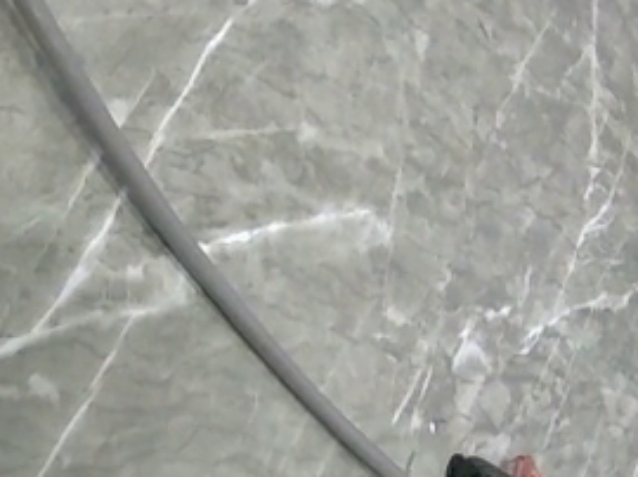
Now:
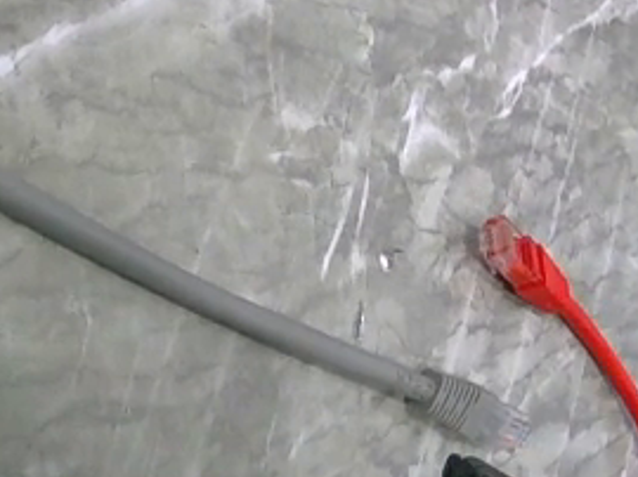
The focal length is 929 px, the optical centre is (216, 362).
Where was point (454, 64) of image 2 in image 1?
[496, 309]
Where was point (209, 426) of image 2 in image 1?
out of view
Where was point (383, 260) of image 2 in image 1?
[432, 426]
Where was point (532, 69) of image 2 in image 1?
[547, 327]
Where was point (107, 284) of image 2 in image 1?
[270, 384]
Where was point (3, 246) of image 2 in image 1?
[221, 342]
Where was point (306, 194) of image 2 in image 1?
[392, 366]
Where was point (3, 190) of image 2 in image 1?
[234, 307]
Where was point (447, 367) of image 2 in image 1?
out of view
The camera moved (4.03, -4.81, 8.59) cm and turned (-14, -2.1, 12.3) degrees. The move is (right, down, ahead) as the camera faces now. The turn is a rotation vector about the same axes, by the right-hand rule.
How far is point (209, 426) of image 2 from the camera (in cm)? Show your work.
Match in image 1: out of view, so can't triangulate
Depth: about 19.4 cm
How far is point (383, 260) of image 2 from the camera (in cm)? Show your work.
Match in image 1: (432, 426)
Lens distortion: small
Corrected for the turn = (432, 426) rotated by (14, 2.1, -12.3) degrees = (457, 145)
Disparity in y = 145 - 260 = -115 px
Pixels from centre = 145 - 362 = -217 px
Depth = (focal length * move down - pixels from centre * move ahead) / disparity = (929 * (-4.81) - (-217) * 8.59) / (-115) = (-4468.49 - (-1864.03)) / (-115) = -2604.46 / (-115) = 22.6 cm
